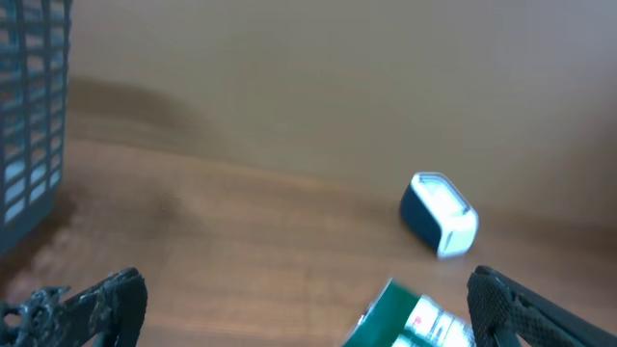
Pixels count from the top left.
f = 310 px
how far sideways is the package at (403, 321) from the tool tip
No need to be exact. Spell it out.
right by ten centimetres
how far in front of the tool tip is the gray basket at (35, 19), along the approach
No need to be exact. Spell it out.
twenty-two centimetres
Approach-axis distance from fingertips to the package at (403, 321), please. No need to be exact. Spell it out.
sixteen centimetres
Is the gray basket on the left or right of the gripper as seen in the photo?
left
